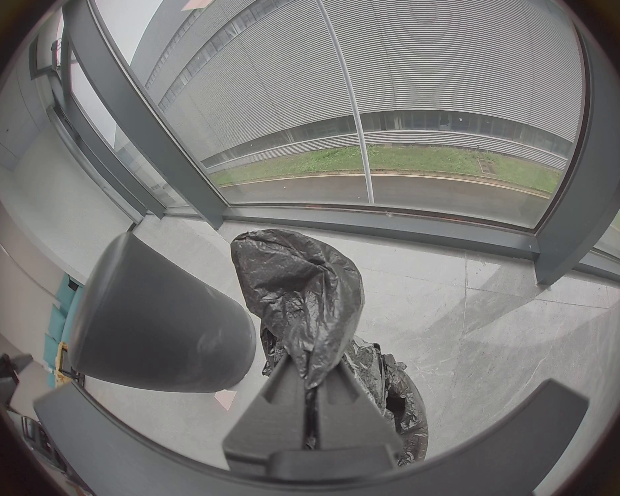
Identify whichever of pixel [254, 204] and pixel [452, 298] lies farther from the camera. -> I think pixel [254, 204].
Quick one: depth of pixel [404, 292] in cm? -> Approximately 43 cm.
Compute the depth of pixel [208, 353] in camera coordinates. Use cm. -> The camera is 32 cm from pixel [208, 353].
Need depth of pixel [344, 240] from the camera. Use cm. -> Close to 60 cm.
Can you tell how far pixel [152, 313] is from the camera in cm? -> About 23 cm.
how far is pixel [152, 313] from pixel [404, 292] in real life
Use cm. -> Around 57 cm, point to point.
